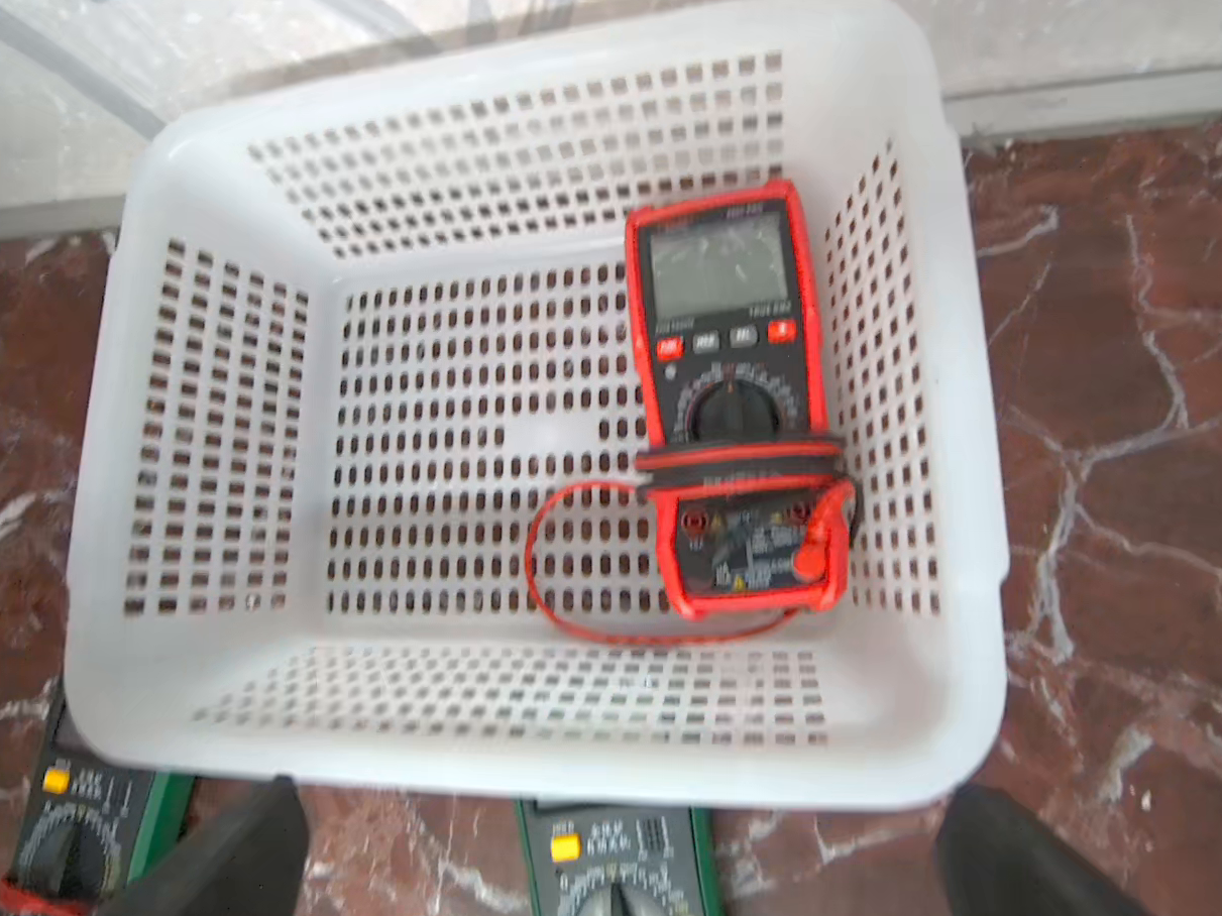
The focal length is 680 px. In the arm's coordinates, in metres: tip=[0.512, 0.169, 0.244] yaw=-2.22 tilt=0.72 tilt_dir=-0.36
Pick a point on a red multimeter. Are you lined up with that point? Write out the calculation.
Red multimeter: at (728, 361)
Spot straight below the gripper: (736, 662)
Gap right in the picture ~ 0.002 m
Gap up in the picture ~ 0.115 m
Picture right, in the arm's axes = (cos(yaw), sin(yaw)) = (cos(-2.22), sin(-2.22)) = (-0.605, -0.797)
Picture up, in the arm's axes = (-sin(yaw), cos(yaw)) = (0.797, -0.605)
Move = gap right * picture right + gap up * picture up = 0.002 * (-0.605, -0.797) + 0.115 * (0.797, -0.605) = (0.090, -0.071) m
Goal = tip + move = (0.512, 0.169) + (0.090, -0.071) = (0.602, 0.098) m
Distance to move = sqrt(0.090**2 + (-0.071)**2) = 0.115 m
Lined up (within 0.02 m)? 0.115 >= 0.02, so no
